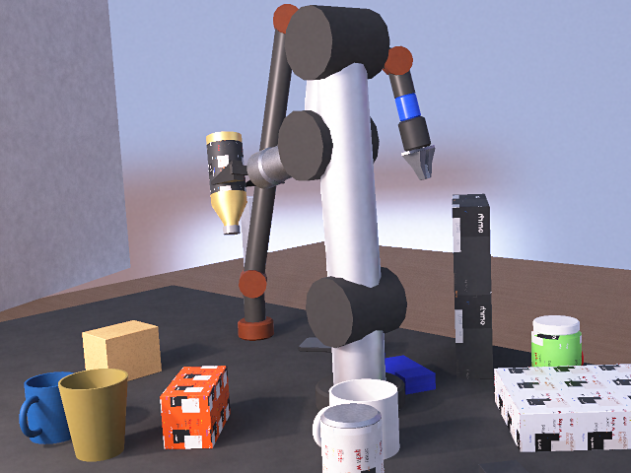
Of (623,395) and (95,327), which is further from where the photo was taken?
(95,327)

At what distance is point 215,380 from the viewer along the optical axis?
45.08 inches

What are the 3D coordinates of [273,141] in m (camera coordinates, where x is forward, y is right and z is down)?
(1.587, -0.082, -0.187)

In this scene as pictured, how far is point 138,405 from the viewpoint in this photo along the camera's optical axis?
128.4 centimetres

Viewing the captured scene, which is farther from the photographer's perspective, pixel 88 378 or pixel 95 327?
pixel 95 327

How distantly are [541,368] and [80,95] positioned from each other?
5.476m

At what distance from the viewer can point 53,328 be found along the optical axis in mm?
1816

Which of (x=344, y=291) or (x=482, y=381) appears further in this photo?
(x=482, y=381)

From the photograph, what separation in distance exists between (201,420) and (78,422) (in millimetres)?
161

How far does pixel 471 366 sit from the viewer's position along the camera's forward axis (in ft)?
4.344

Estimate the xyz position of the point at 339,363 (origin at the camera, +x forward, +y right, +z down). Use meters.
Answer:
(1.199, 0.036, 0.188)

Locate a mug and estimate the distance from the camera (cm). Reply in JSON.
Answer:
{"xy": [44, 410], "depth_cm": 113.6}

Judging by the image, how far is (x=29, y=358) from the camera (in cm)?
158.6

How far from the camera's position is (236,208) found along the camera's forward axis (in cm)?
139.9

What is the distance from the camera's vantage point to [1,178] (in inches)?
209.09

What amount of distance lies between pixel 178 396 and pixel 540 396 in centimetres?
48.7

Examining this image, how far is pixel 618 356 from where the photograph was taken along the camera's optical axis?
370.5cm

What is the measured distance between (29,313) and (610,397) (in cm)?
470.7
